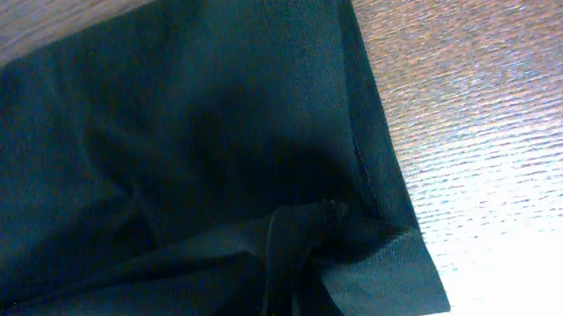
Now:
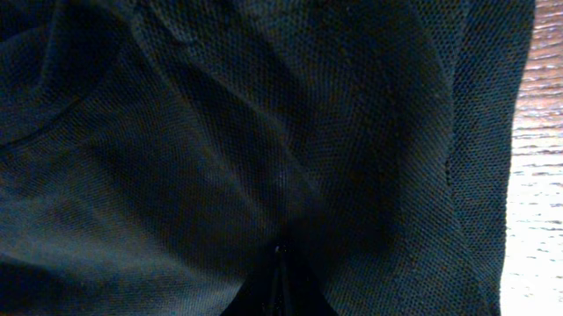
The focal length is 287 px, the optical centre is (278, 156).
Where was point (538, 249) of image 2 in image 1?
[447, 232]
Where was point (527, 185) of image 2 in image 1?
[423, 192]
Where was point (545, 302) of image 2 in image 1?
[469, 270]
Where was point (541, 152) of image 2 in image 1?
[421, 171]
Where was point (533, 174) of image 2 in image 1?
[423, 184]
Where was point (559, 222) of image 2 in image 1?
[450, 212]
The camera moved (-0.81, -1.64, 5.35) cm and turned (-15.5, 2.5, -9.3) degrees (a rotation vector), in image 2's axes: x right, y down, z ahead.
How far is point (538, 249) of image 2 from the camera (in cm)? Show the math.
Match in image 1: (447, 232)
Lens distortion: small
With the camera's turn undone = (447, 232) rotated by (15.5, -2.5, 9.3) degrees = (416, 176)
Shift in x = 416 − 538 = -122 px
Pixels from centre = 416 − 278 = 138 px
Depth = (focal length × move right − pixels from centre × move ahead) / shift = (287 × (-0.81) − 138 × 5.35) / (-122) = (-232.47 − 738.3) / (-122) = -970.77 / (-122) = 8.0 cm
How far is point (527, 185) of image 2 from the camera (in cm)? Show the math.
Match in image 1: (423, 192)
Lens distortion: small
With the camera's turn undone = (423, 192) rotated by (15.5, -2.5, 9.3) degrees = (405, 136)
Shift in x = 405 − 527 = -122 px
Pixels from centre = 405 − 278 = 127 px
Depth = (focal length × move right − pixels from centre × move ahead) / shift = (287 × (-0.81) − 127 × 5.35) / (-122) = (-232.47 − 679.45) / (-122) = -911.92 / (-122) = 7.5 cm
